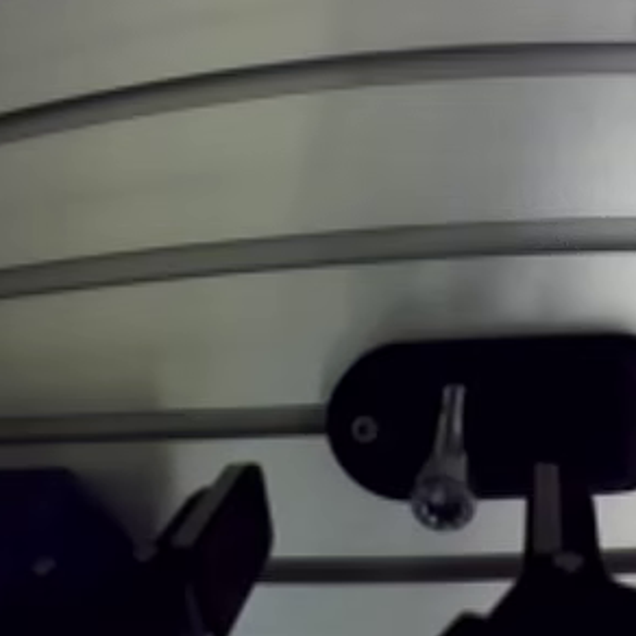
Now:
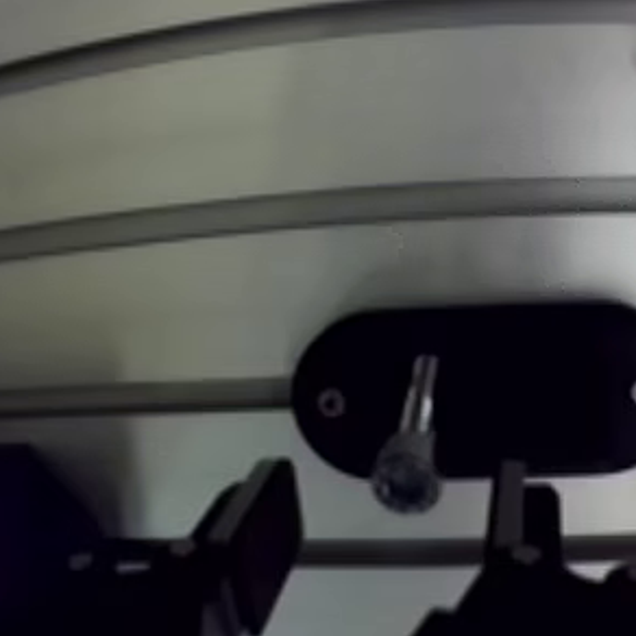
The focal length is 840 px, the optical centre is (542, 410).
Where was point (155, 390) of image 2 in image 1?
[191, 418]
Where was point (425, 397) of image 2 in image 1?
[455, 423]
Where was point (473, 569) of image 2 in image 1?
[504, 581]
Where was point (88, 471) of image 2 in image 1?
[124, 494]
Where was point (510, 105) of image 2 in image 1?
[529, 151]
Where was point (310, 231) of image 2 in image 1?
[341, 269]
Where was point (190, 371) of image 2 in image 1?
[226, 399]
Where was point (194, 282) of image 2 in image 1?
[231, 315]
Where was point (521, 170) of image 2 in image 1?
[540, 212]
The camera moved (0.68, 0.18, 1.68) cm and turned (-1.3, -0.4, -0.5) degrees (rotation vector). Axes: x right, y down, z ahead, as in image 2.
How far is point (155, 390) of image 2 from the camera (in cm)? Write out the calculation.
In image 1: (191, 418)
Lens distortion: too large to triangulate
Estimated depth ≈ 23.1 cm
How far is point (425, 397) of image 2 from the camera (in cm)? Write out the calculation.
In image 1: (455, 423)
Lens distortion: small
Without the rotation = (455, 423) rotated by (1.3, 0.4, 0.5) degrees = (461, 403)
Shift in x = 461 − 425 = 36 px
Pixels from centre = 461 − 542 = -81 px
Depth = (focal length × move right − pixels from centre × move ahead) ÷ shift = (840 × 0.68 − (-81) × 1.68) ÷ 36 = (571.2 − (-136.08)) ÷ 36 = 707.28 ÷ 36 = 19.6 cm
